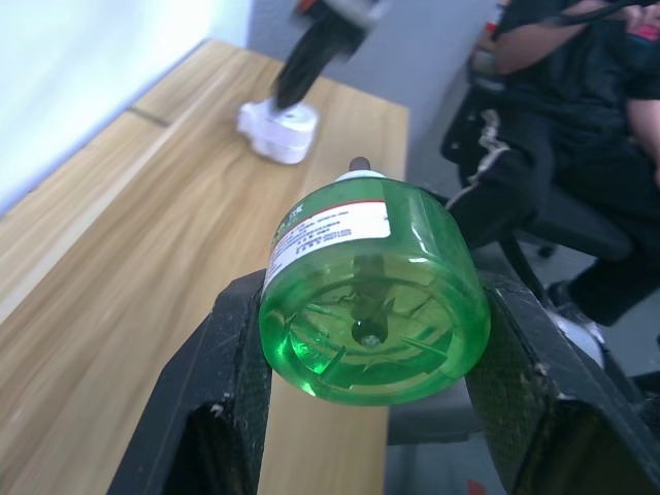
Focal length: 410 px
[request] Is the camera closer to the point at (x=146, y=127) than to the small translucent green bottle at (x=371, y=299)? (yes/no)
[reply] no
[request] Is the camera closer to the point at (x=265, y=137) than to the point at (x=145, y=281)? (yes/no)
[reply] no
